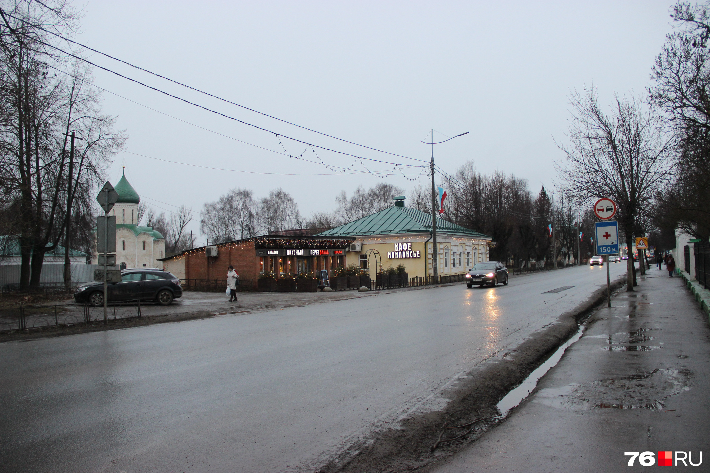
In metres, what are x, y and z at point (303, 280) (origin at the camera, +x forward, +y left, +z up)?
(29.61, 3.19, -2.76)

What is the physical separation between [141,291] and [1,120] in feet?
31.2

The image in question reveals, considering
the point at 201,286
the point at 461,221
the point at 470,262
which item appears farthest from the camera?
the point at 461,221

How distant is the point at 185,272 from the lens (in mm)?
34219

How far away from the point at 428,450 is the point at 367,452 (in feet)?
2.01

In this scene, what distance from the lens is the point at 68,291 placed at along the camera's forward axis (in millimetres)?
27062

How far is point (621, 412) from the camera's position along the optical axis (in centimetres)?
540

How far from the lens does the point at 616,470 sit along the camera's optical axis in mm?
3982

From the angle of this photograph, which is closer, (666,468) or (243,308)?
(666,468)

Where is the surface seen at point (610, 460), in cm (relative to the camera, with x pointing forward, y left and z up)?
(415, -224, -197)

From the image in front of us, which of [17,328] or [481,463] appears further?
[17,328]

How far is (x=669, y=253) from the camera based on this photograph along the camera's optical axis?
69.2 m

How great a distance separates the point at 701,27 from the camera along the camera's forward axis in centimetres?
1112

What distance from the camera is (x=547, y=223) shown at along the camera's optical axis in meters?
76.3

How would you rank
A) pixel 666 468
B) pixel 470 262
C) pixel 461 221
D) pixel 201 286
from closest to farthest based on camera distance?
pixel 666 468, pixel 201 286, pixel 470 262, pixel 461 221

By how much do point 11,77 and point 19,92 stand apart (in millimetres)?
2011

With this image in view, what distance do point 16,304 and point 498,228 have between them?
48141 millimetres

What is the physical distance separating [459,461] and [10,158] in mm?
22941

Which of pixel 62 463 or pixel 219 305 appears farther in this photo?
pixel 219 305

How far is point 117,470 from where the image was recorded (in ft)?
13.4

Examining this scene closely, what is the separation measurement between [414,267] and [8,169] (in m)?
29.7

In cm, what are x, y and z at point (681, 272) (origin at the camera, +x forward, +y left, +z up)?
(3394, -2347, -257)

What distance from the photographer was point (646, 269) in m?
54.3
